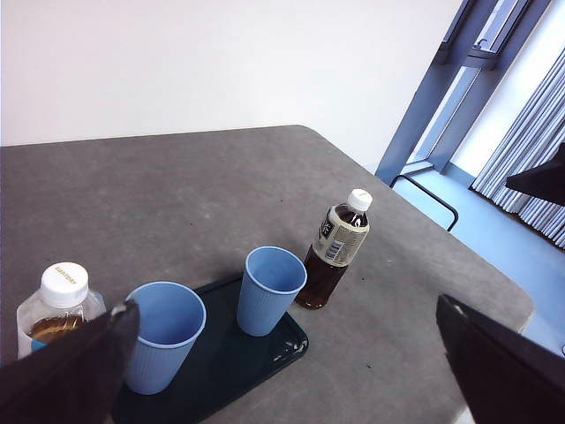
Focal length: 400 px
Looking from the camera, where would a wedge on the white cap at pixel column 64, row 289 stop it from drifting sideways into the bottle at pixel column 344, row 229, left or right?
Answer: right
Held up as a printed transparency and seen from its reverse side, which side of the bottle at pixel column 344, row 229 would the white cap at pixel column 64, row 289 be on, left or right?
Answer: right
